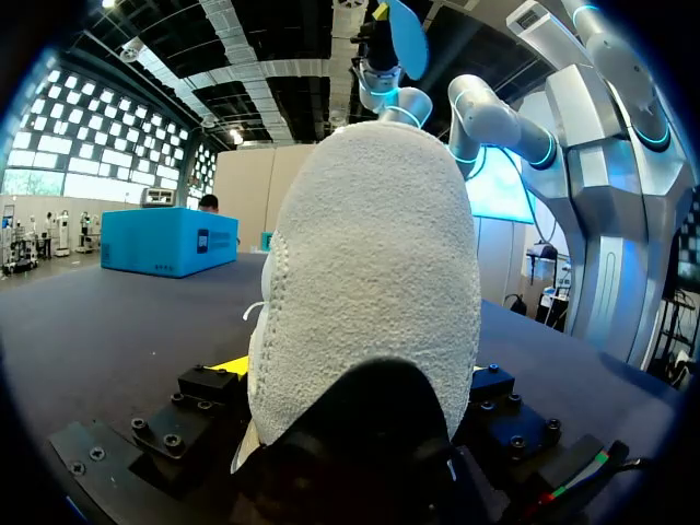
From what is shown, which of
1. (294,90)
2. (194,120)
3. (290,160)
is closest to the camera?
(290,160)

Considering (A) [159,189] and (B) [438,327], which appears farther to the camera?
(A) [159,189]

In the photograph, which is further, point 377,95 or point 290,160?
point 290,160

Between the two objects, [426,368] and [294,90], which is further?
[294,90]

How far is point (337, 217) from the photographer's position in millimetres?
66

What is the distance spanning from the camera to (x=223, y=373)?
0.272ft

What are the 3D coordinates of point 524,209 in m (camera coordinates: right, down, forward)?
(1.464, -0.487, 1.465)

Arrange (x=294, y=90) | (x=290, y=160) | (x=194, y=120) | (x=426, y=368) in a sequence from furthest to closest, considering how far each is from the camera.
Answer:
(x=194, y=120), (x=294, y=90), (x=290, y=160), (x=426, y=368)

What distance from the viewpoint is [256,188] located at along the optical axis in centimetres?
238.9

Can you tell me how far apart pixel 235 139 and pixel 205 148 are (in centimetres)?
102.5

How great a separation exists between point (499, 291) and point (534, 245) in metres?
0.788

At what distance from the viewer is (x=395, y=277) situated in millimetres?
61

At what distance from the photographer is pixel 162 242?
354 mm

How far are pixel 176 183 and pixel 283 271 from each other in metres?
7.265

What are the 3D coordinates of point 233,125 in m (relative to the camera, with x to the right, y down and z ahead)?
(-3.410, -4.253, 5.307)

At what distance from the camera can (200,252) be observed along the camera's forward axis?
0.459 meters

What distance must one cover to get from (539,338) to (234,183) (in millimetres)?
2897

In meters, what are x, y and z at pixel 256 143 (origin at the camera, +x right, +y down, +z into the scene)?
(-2.832, -3.842, 6.014)

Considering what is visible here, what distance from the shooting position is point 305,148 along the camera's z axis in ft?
7.541

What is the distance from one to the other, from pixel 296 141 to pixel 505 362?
7.288 m

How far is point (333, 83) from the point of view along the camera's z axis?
377.5 cm

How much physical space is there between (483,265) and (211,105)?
23.632 ft

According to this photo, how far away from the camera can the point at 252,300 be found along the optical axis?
31.5cm
